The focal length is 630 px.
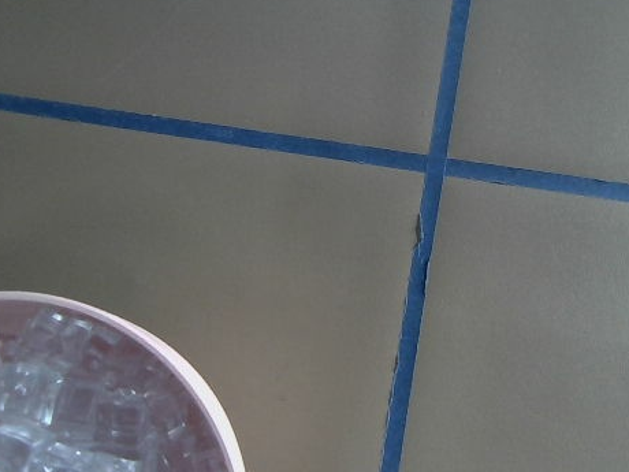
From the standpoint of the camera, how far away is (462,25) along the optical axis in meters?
0.352

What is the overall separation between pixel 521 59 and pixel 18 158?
294 millimetres

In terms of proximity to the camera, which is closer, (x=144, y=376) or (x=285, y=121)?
(x=144, y=376)

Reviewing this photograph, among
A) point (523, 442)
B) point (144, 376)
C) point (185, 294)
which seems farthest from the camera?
point (185, 294)

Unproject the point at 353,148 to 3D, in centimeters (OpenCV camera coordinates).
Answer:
(2.2, -4.9, 35.5)

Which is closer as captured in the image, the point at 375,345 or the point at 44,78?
the point at 375,345

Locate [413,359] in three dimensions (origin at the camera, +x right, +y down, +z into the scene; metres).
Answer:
(0.054, 0.067, 0.343)

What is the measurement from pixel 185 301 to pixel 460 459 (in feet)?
0.566

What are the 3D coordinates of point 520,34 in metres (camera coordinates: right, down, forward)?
(0.116, -0.114, 0.348)

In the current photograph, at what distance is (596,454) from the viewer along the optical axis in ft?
1.078

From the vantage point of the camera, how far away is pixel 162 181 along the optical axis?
1.202 feet

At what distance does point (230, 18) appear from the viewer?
369mm

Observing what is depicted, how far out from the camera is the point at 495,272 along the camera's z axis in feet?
1.117

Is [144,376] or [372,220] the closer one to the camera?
[144,376]

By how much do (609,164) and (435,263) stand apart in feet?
0.360

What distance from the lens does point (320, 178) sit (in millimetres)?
356

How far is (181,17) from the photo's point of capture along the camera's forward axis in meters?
0.372

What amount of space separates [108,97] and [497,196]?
230 mm

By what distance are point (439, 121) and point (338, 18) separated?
0.084 m

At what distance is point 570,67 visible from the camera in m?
0.343

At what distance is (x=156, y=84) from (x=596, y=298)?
275 mm

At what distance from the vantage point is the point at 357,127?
0.355 metres

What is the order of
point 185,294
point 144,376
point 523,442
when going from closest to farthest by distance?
1. point 144,376
2. point 523,442
3. point 185,294
